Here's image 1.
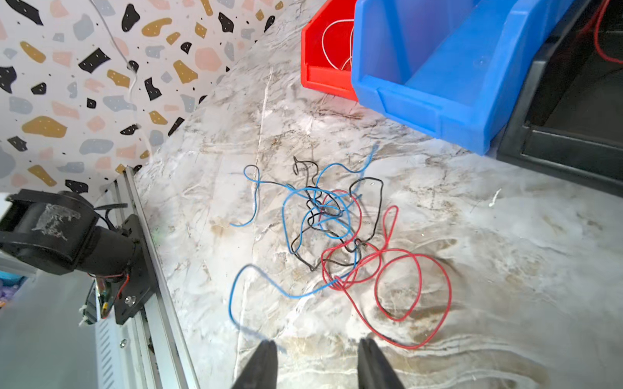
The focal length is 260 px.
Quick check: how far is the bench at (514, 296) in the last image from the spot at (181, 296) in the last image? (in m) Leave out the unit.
0.358
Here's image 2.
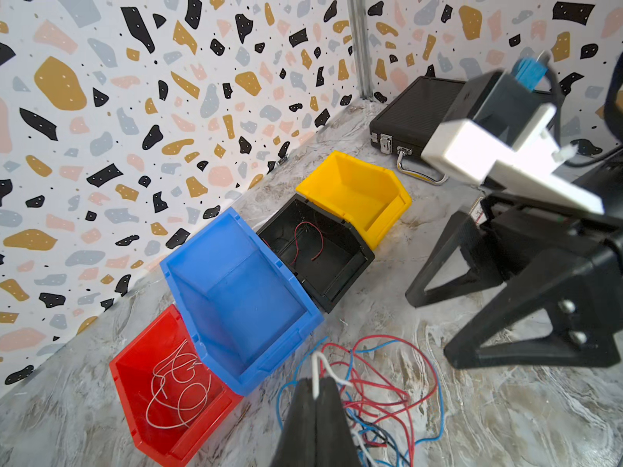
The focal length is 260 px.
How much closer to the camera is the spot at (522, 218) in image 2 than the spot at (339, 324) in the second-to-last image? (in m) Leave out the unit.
0.058
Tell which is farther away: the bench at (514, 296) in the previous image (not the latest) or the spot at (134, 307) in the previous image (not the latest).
spot at (134, 307) in the previous image (not the latest)
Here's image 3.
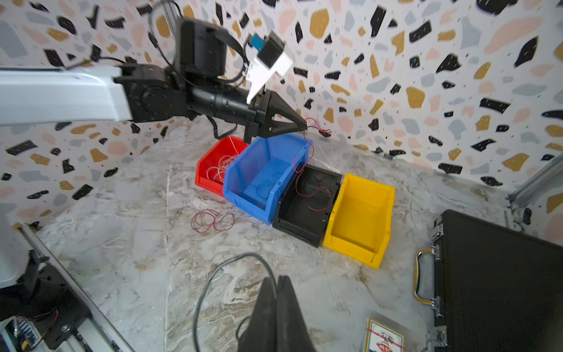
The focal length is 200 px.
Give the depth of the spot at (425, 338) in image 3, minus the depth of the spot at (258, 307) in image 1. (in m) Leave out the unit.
0.089
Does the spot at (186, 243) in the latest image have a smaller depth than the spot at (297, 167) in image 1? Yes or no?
No
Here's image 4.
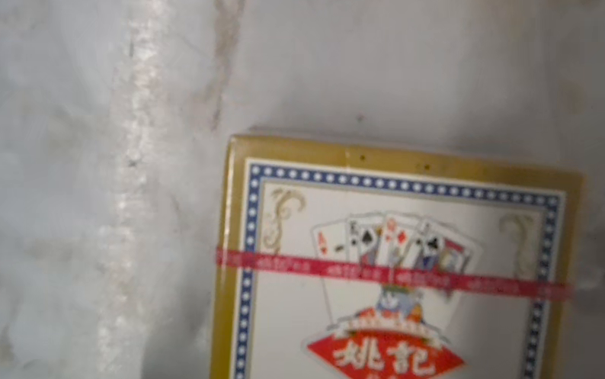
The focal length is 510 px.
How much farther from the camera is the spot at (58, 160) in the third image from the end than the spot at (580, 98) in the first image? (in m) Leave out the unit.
0.223
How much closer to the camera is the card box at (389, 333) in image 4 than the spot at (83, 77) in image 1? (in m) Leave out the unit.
0.462
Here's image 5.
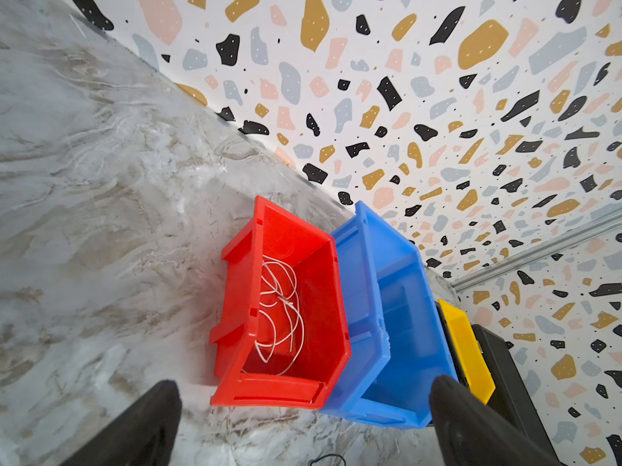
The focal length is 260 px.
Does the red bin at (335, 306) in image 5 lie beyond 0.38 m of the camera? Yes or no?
No
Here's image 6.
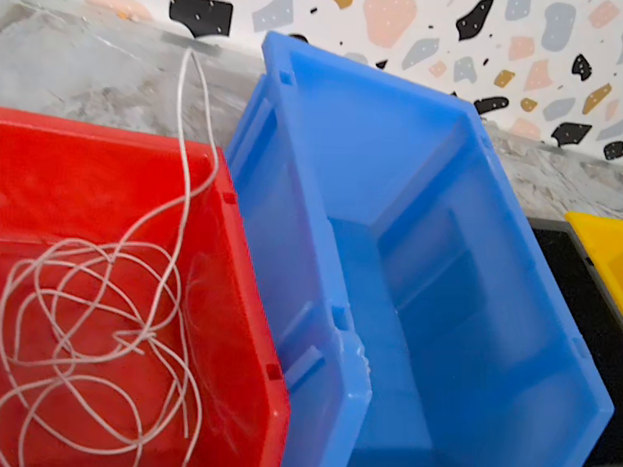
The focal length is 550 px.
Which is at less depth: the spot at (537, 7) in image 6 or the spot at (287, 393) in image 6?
spot at (287, 393) in image 6
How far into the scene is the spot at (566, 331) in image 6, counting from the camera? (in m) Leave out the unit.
0.285
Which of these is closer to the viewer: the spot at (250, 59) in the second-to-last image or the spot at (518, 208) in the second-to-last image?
spot at (250, 59) in the second-to-last image
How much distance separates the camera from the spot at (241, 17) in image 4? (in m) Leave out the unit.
0.098
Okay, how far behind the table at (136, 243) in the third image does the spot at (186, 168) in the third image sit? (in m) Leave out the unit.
0.169
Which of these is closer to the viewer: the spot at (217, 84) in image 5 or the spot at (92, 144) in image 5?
spot at (92, 144) in image 5
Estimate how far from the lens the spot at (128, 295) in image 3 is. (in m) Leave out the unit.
0.442
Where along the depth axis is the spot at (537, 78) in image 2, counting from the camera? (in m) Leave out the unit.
0.137
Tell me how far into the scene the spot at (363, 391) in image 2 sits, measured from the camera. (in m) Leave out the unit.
0.349
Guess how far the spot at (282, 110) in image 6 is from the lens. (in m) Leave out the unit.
0.280
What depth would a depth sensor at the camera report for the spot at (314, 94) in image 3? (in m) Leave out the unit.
0.681
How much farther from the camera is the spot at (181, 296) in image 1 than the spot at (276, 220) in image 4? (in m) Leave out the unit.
0.251
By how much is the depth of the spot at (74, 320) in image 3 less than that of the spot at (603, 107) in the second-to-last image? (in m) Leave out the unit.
0.074
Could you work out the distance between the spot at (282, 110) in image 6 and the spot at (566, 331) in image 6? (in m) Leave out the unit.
0.176
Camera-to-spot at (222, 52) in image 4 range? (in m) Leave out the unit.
0.099
